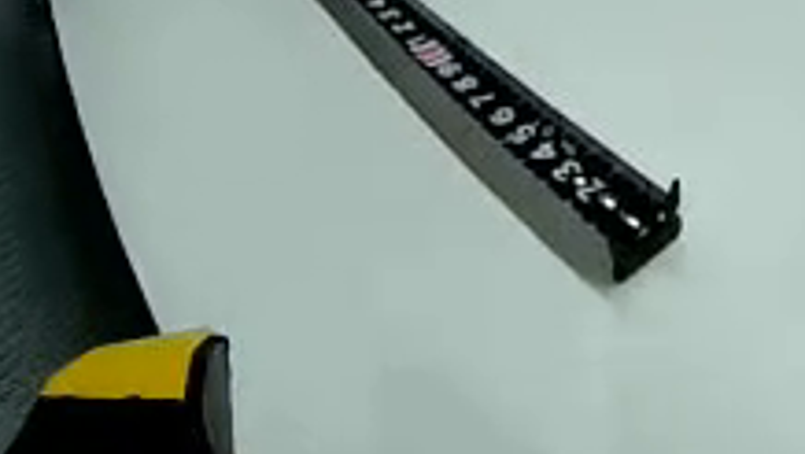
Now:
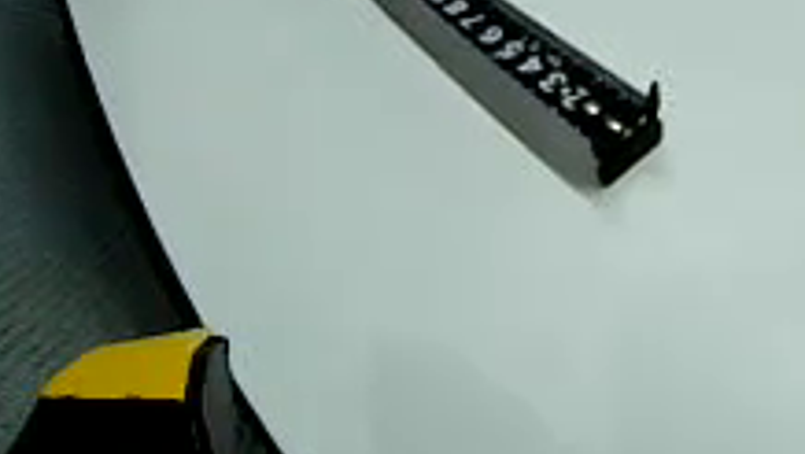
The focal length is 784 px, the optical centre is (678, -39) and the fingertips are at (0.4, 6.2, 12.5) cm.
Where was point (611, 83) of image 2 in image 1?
[628, 175]
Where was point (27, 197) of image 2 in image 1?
[10, 263]
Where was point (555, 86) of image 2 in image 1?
[569, 176]
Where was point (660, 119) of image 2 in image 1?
[680, 215]
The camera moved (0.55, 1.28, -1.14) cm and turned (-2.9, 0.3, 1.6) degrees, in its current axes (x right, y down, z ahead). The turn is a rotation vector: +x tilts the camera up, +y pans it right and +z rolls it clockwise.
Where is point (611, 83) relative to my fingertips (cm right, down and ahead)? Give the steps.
Match in image 1: (628, 175)
Lens distortion: too large to triangulate
Depth by eye ≈ 23.0 cm
Right of the camera = (x - centre x) × depth / focal length = (611 - 678) × 23.0 / 784 = -2.0 cm
Down from the camera = (y - centre y) × depth / focal length = (83 - (-39)) × 23.0 / 784 = 3.6 cm
From the fingertips = (right, down, depth) - fingertips = (-2.0, 3.6, 23.0) - (0.4, 6.2, 12.5) = (-2.4, -2.6, 10.5) cm
If I closed now, would that point be between the fingertips? no
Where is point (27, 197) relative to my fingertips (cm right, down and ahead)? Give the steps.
Match in image 1: (10, 263)
Lens distortion: too large to triangulate
Depth by eye ≈ 18.6 cm
Right of the camera ≈ -21.8 cm
Down from the camera ≈ 7.9 cm
From the fingertips = (right, down, depth) - fingertips = (-21.8, 7.9, 18.6) - (0.4, 6.2, 12.5) = (-22.2, 1.7, 6.1) cm
If I closed now, would that point be between the fingertips? no
